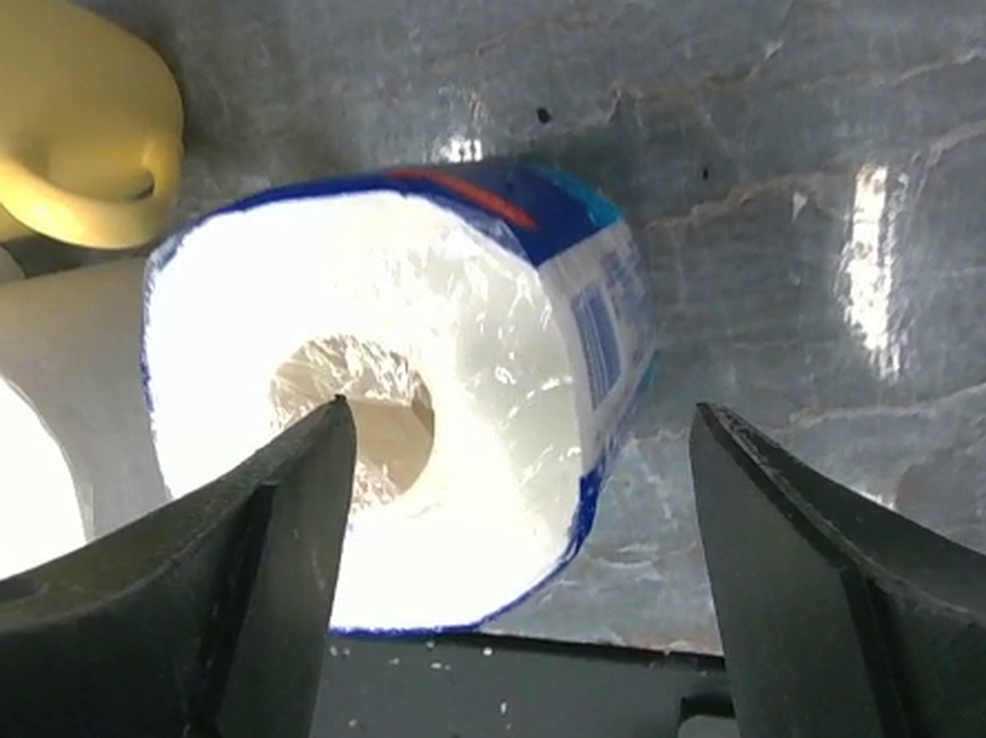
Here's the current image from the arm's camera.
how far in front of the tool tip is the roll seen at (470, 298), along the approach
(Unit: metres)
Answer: Approximately 0.031 m.
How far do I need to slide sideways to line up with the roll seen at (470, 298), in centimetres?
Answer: Maybe 1.0 cm left.
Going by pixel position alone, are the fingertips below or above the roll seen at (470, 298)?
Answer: In the photo, the fingertips are below the roll seen at (470, 298).
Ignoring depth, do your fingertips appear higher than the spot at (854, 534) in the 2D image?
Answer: Yes.
